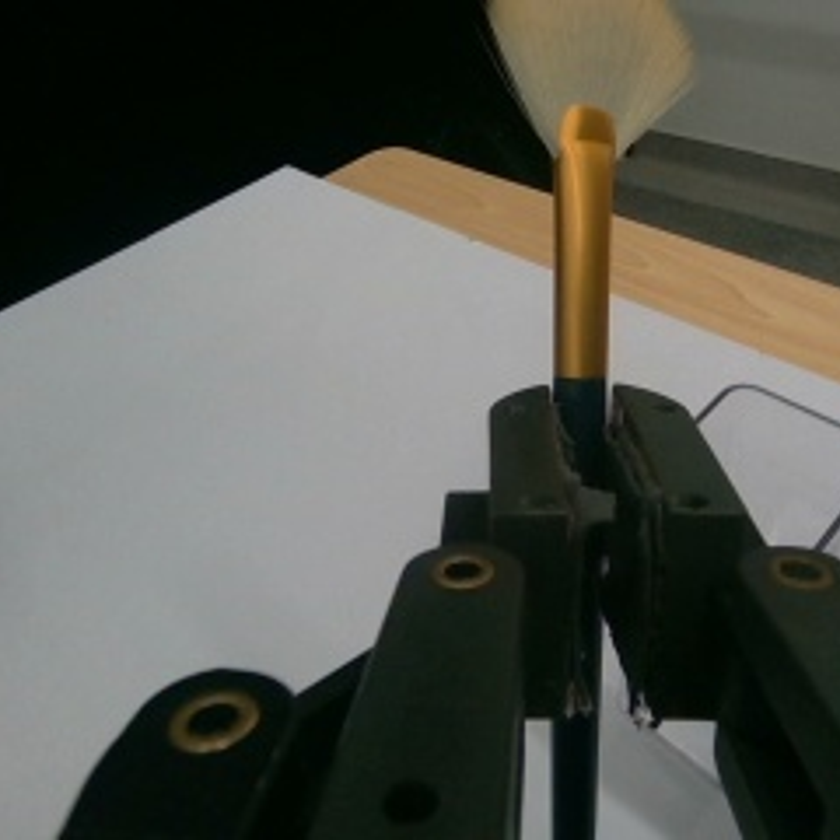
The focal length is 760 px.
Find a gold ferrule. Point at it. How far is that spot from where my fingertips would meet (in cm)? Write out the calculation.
Where the fingertips would meet: pixel (570, 463), depth ≈ 11.2 cm
Gold ferrule: pixel (586, 138), depth ≈ 9.5 cm
Ahead = object depth - fingertip depth = 9.5 - 11.2 = -1.7 cm
Right of the fingertips ≈ 0.1 cm
Down from the fingertips ≈ -4.2 cm
Distance = sqrt(ahead^2 + right^2 + down^2) = sqrt((-1.7)^2 + 0.1^2 + (-4.2)^2) = 4.5 cm
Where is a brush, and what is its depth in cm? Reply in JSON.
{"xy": [596, 54], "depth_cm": 9.6}
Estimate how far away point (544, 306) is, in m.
0.420
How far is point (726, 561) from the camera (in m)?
0.078
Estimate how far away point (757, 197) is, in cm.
170.9
